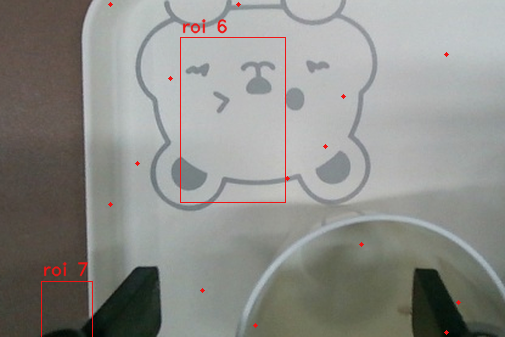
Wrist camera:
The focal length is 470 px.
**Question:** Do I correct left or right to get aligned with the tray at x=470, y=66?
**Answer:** right

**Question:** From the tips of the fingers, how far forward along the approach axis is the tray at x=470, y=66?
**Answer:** 2.1 inches

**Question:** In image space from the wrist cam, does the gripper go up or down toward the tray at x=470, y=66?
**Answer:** up

